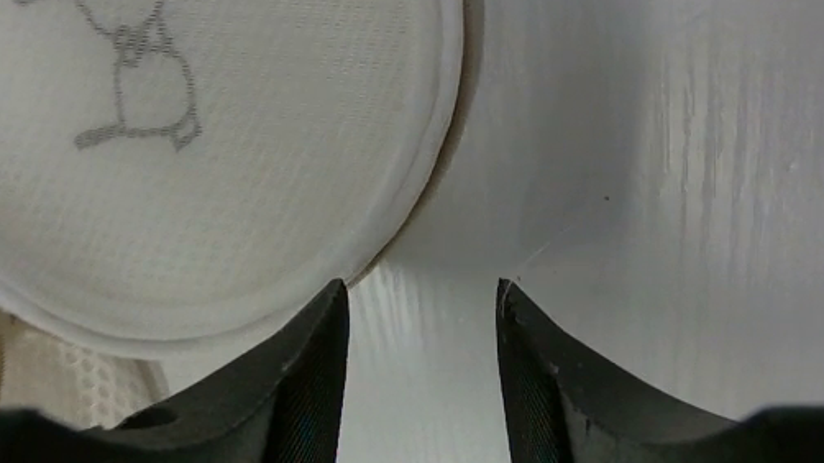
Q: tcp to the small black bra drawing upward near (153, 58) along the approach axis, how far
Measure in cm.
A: about 5.4 cm
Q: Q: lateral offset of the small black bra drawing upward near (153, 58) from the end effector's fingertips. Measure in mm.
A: 68 mm to the left
